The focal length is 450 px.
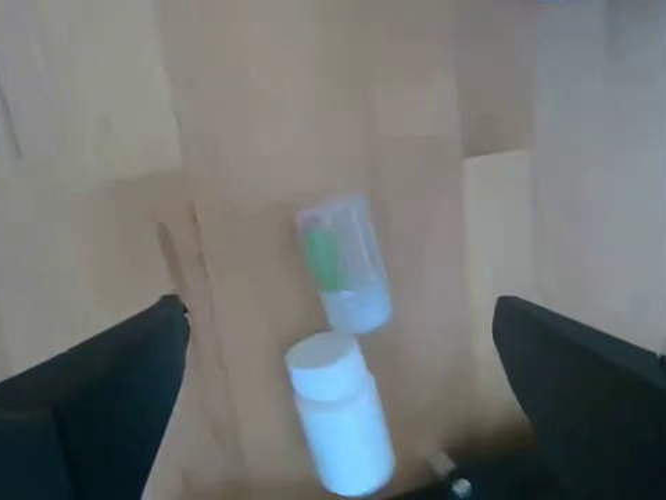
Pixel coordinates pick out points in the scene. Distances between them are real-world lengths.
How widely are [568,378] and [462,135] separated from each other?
0.568 ft

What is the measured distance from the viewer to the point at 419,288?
241 millimetres

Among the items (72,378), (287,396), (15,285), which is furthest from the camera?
(287,396)

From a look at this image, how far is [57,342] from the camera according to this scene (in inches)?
7.34

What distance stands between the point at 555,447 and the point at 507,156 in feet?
0.610

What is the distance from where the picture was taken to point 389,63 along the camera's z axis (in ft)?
0.716

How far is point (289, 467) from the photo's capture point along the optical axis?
9.05 inches

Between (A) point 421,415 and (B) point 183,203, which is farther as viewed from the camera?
(A) point 421,415

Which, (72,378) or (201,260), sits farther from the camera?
(201,260)

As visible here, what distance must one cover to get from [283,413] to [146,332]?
6.07 inches

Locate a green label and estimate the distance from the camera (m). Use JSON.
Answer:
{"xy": [337, 264], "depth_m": 0.219}

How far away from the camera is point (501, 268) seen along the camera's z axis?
10.07 inches

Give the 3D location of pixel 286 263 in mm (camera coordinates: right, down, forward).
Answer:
(-23, 6, 215)

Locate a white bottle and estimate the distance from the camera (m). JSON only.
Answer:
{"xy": [342, 415], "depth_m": 0.202}

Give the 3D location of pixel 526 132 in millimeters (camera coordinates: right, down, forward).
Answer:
(102, -62, 248)

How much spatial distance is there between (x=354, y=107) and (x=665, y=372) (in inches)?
6.65

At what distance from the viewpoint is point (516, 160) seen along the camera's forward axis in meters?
0.249

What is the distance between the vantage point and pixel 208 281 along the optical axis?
8.03 inches

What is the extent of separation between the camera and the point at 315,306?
0.223 m
